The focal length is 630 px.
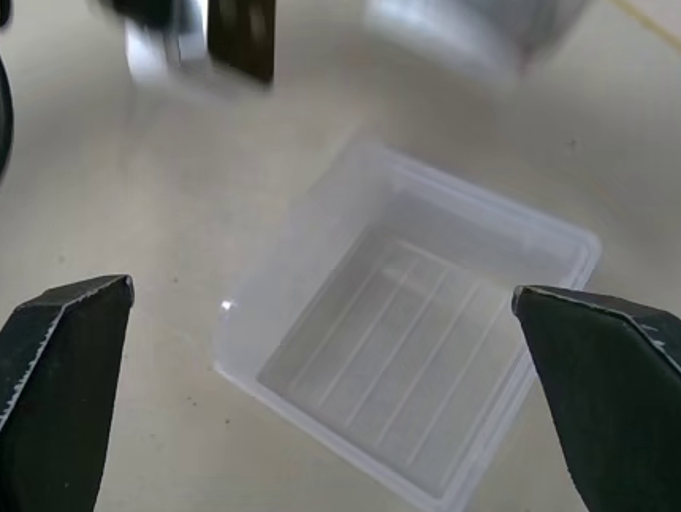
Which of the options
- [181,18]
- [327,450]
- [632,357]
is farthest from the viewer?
[327,450]

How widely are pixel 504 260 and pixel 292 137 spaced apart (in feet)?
0.381

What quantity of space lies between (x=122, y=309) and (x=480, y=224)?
207mm

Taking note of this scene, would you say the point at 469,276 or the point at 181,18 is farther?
the point at 469,276

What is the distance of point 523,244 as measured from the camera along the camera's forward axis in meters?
0.272

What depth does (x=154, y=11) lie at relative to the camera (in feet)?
0.530

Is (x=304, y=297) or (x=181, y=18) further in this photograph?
(x=304, y=297)

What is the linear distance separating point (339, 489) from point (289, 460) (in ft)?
0.070

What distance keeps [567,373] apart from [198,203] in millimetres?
227

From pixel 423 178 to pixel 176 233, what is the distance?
0.116 metres

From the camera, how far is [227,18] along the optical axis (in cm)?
16.8

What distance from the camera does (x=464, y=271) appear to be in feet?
0.888

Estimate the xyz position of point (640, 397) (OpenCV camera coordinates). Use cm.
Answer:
(3.4, 1.6, 7.6)

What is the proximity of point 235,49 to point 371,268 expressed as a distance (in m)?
0.127

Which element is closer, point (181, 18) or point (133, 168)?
point (181, 18)

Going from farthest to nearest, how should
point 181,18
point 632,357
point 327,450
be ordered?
1. point 327,450
2. point 181,18
3. point 632,357

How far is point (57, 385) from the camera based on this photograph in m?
0.068

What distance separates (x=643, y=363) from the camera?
0.076m

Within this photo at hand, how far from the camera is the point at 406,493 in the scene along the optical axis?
8.78 inches

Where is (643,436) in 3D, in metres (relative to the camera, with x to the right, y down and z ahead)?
(0.034, 0.021, 0.076)

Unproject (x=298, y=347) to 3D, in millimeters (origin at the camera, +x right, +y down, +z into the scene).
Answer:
(-18, 38, 259)

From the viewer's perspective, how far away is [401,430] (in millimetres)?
238

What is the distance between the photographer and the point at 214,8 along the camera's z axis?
6.41 inches
